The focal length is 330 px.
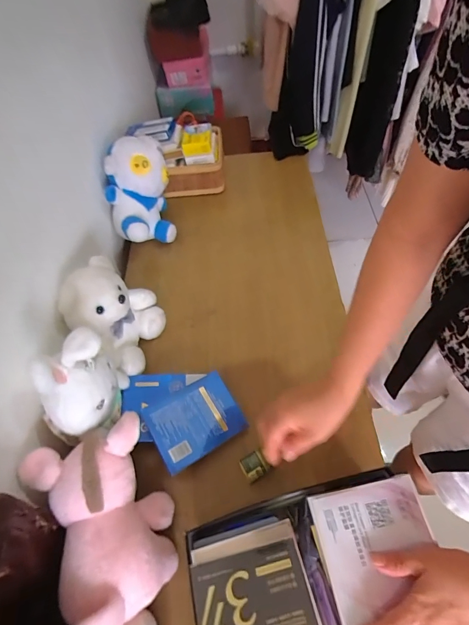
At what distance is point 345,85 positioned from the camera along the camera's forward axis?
971 mm

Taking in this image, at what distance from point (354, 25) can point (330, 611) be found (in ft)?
3.924

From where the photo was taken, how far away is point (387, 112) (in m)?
1.025

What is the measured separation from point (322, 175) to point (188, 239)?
775 mm

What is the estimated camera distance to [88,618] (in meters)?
0.370

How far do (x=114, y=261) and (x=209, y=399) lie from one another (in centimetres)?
43.3

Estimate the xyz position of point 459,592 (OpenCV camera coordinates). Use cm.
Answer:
(22.2, 27.6, 32.8)

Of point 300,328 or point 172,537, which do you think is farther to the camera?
point 300,328

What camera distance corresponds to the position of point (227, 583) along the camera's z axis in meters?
0.378

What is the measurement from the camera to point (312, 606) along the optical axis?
0.362 m

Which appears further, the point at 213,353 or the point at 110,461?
the point at 213,353

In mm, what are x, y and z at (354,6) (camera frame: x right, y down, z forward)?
(294, -748, 815)

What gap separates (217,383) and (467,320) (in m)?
0.401

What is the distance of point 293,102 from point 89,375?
0.976m

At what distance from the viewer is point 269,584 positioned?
375 mm

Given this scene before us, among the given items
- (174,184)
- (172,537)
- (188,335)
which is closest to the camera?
(172,537)

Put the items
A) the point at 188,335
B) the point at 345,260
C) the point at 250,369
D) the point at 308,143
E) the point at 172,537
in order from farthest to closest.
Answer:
the point at 345,260, the point at 308,143, the point at 188,335, the point at 250,369, the point at 172,537

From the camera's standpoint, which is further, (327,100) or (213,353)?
(327,100)

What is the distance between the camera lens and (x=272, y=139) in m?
1.079

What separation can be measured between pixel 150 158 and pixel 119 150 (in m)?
0.070

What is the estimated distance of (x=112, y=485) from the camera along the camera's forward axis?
0.446 meters

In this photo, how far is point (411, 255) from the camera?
369 mm

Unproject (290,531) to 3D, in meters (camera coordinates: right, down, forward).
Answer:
(0.069, 0.271, 0.411)
